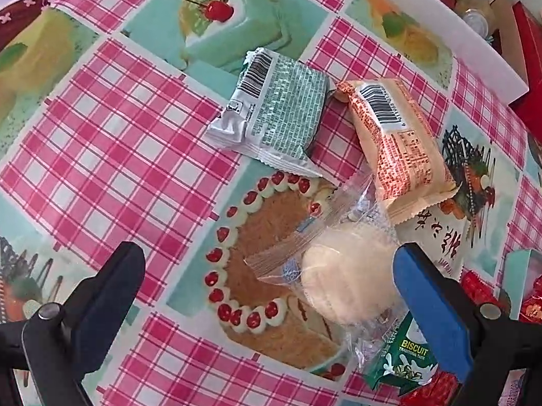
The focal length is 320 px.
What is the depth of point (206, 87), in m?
0.194
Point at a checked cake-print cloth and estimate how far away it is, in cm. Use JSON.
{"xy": [115, 139], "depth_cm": 16.7}
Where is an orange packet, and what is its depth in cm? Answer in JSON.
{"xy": [407, 139], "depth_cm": 17.2}
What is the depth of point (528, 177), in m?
0.250
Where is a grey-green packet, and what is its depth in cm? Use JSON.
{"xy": [276, 108], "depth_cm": 17.0}
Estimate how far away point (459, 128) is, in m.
0.238
